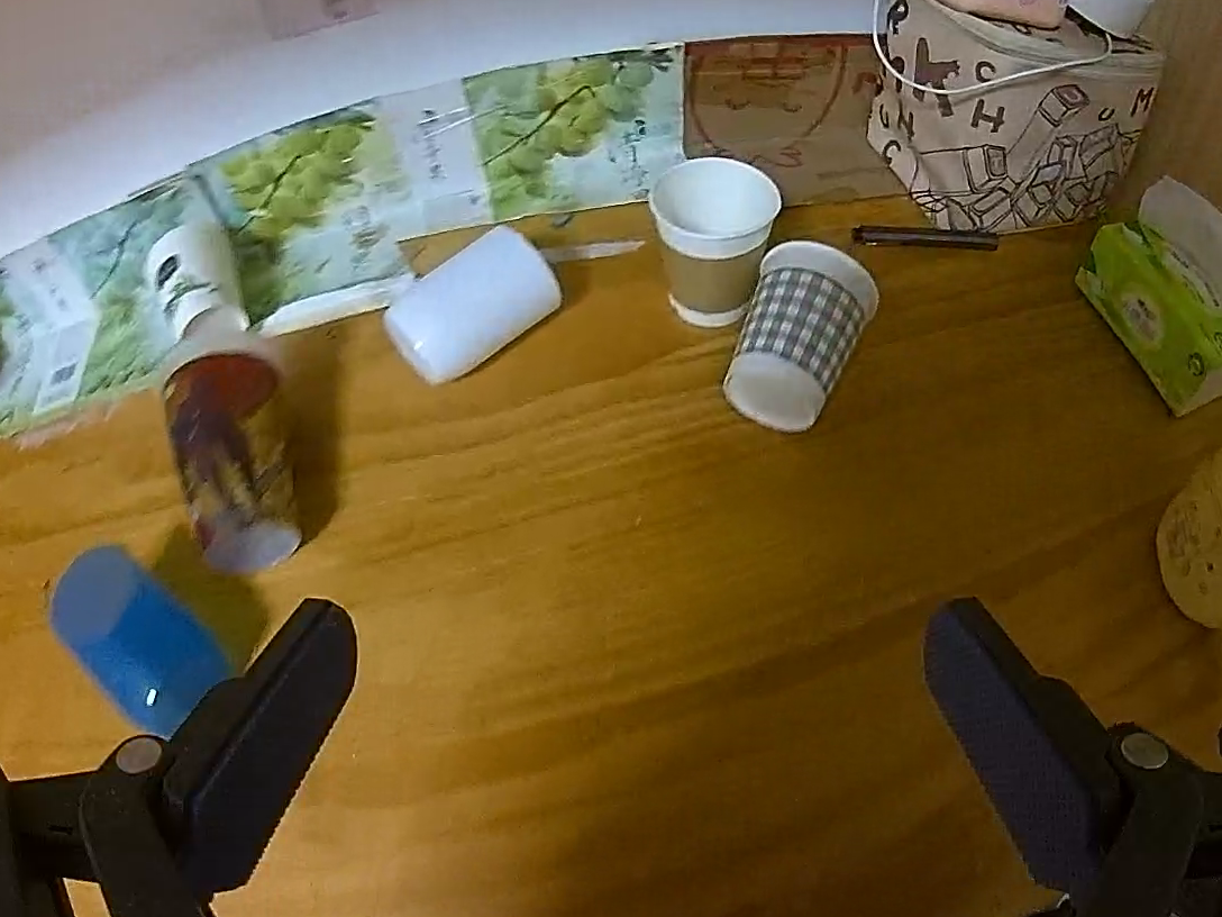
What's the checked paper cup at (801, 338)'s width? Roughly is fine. Around 60 mm, I'd say.
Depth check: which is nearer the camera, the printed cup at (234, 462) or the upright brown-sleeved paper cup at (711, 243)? The printed cup is in front.
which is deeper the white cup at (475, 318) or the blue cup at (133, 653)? It would be the white cup.
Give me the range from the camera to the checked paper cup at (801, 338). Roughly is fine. Looks like 342 mm.
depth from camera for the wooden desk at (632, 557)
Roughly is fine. It's roughly 339 mm from the lens.
